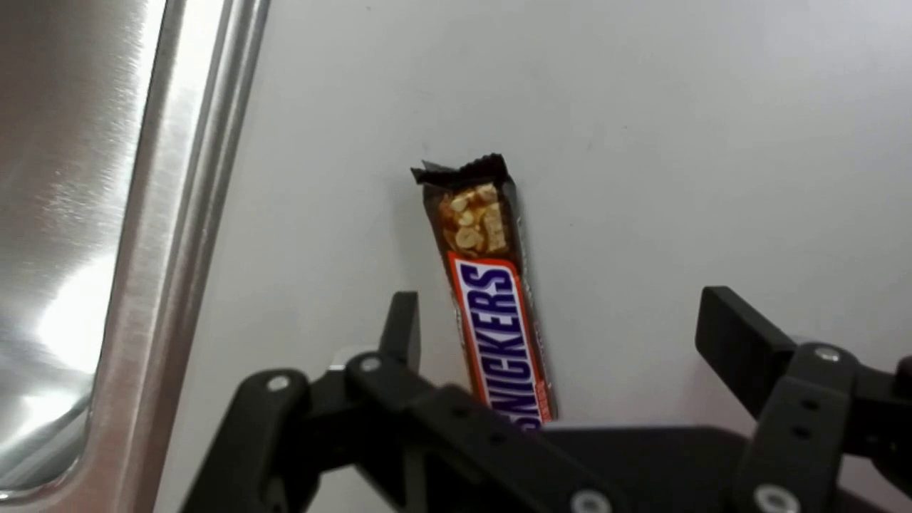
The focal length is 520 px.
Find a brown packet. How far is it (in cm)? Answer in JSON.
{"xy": [470, 193], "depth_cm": 18.2}
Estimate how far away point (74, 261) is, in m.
0.216
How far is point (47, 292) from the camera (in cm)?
21.9
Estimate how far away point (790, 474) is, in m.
0.073
